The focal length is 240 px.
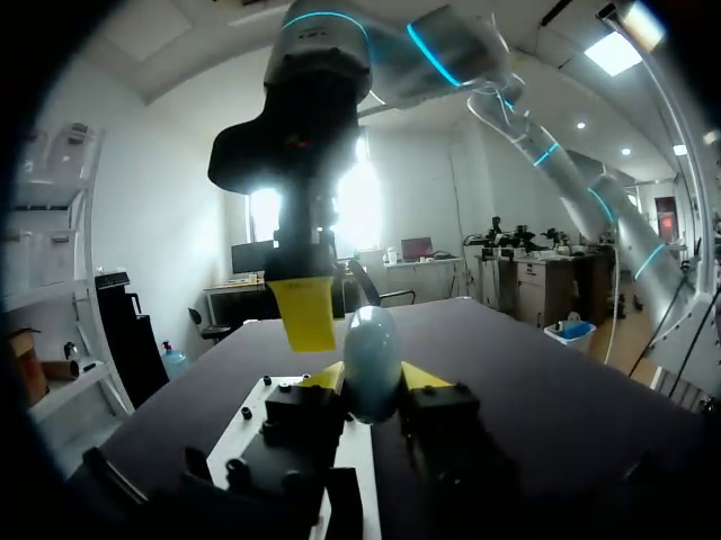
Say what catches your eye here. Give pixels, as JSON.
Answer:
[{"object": "case", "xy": [371, 358]}]

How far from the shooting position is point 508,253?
1.771 m

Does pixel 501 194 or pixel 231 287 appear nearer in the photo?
pixel 231 287

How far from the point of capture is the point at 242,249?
2388mm

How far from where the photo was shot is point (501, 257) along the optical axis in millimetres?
1862

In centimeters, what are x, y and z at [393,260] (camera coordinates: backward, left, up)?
(-227.2, -21.6, 14.2)

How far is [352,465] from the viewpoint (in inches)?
5.88

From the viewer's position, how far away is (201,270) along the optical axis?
6.528 feet

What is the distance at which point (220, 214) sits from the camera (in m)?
2.353

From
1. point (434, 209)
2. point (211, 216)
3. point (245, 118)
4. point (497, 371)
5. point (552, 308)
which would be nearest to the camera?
point (497, 371)

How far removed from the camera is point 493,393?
224mm

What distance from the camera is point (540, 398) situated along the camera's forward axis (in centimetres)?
18.7

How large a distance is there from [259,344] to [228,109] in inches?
95.48

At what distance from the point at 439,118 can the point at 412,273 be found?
1939 millimetres

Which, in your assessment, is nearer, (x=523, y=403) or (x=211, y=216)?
(x=523, y=403)

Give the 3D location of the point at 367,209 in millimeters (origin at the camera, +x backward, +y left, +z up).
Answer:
(-2666, 40, 755)

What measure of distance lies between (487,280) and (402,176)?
5.091 ft

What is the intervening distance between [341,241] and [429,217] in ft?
3.742
